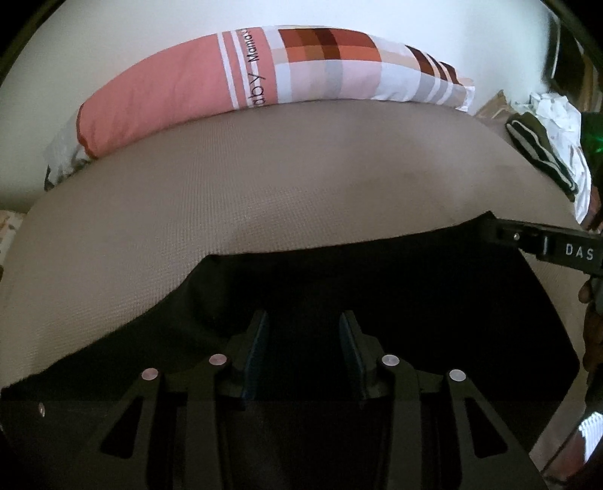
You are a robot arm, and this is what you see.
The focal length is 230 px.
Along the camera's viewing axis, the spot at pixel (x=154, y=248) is 16.3 cm out.
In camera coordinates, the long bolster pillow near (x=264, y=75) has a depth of 27.2 cm.
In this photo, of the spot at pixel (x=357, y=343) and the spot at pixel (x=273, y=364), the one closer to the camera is the spot at pixel (x=357, y=343).
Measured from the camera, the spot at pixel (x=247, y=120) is 29.7 cm away.
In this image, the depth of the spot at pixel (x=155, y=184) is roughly 21.5 cm.
